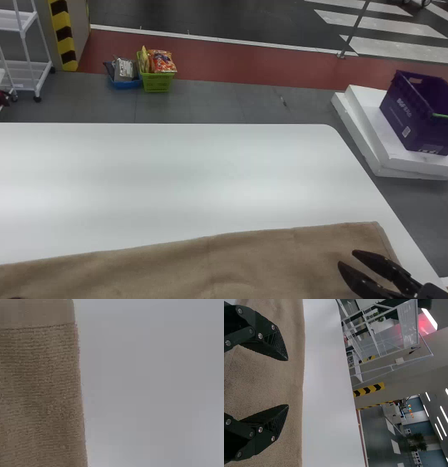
The photo places the point at column 188, row 382 at a depth of 14.1 in.
From the look of it, the point at column 169, row 363 is 13.1 in from the camera.
Of the point at column 188, row 378 and the point at column 71, row 380, the camera is closer to the point at column 71, row 380.
In camera coordinates, the point at column 93, row 406 has a depth of 10.7 in.
The range from the camera to the point at column 92, row 411 is 10.6 in.
The segment joining the point at column 92, row 411 and the point at column 70, row 424 has a length of 1.1 in.
